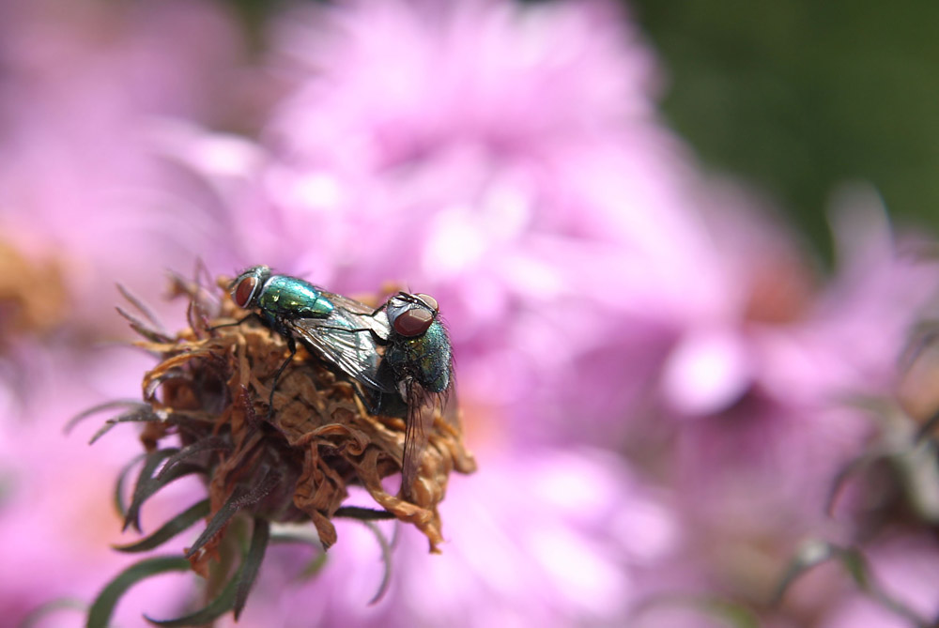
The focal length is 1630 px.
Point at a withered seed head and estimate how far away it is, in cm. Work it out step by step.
Location: (295, 427)
Endpoints: (137, 343), (438, 514)
Apparent size = sqrt((438 - 137)**2 + (514 - 343)**2) = 346 px
Real size ~ 1.7 cm
Depth = focal length * real size / apparent size = 1630 * 1.7 / 346 = 8.0 cm
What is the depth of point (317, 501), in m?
0.079
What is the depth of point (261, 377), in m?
0.082
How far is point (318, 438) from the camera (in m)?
0.080
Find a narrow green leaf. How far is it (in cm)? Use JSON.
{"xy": [252, 563], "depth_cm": 7.8}
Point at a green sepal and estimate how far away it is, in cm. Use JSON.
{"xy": [169, 528], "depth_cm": 8.0}
